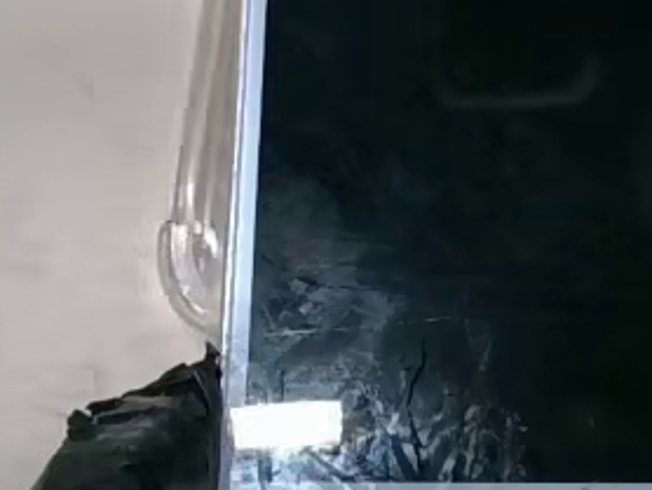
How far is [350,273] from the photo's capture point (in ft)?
0.33

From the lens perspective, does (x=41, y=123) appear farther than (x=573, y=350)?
Yes

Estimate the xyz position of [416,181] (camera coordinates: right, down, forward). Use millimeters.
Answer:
(10, -7, 104)

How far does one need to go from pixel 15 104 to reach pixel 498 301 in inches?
2.57

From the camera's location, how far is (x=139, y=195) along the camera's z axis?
0.12m

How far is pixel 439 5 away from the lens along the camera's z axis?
0.11 metres

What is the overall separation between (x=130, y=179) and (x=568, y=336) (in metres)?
0.06

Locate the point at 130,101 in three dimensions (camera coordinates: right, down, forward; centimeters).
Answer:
(-2.4, -1.8, 11.9)

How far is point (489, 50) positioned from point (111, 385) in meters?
0.06

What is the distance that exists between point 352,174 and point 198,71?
0.03 meters

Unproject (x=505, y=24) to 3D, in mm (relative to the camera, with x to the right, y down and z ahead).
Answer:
(21, -26, 111)

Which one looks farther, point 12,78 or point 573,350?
point 12,78

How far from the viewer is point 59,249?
0.375ft

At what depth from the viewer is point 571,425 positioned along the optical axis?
0.305 ft

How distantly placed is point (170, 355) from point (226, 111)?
0.03 m

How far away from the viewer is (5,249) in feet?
0.38

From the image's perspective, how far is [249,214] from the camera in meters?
0.10

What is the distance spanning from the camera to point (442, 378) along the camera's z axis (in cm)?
9.6

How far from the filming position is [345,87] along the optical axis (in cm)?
10.9

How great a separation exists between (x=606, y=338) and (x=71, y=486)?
5.6 centimetres
